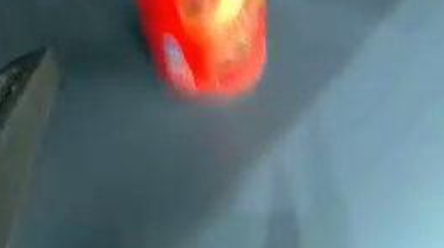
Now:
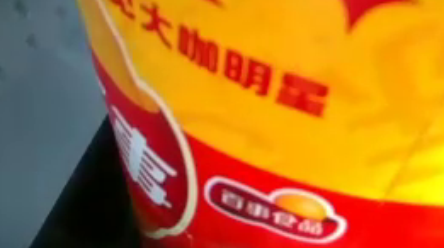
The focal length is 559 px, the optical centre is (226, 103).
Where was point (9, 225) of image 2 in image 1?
[122, 47]
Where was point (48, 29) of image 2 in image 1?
out of view
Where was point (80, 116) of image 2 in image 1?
out of view
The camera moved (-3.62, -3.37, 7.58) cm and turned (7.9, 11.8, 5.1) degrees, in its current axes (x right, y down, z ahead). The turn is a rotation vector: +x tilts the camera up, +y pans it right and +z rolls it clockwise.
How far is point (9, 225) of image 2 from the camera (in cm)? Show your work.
Same point in image 1: (122, 47)
Lens distortion: small
With the camera's turn undone = (122, 47) rotated by (-7.9, -11.8, -5.1) degrees = (-5, 139)
Disparity in y = 139 - 225 = -86 px
Pixels from centre = 139 - 103 = 36 px
Depth = (focal length * move down - pixels from centre * move ahead) / disparity = (559 * (-3.37) - 36 * 7.58) / (-86) = (-1883.83 - 272.88) / (-86) = -2156.71 / (-86) = 25.1 cm
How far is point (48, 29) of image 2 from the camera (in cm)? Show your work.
Same point in image 1: out of view, so can't triangulate
Depth ~ 29.7 cm
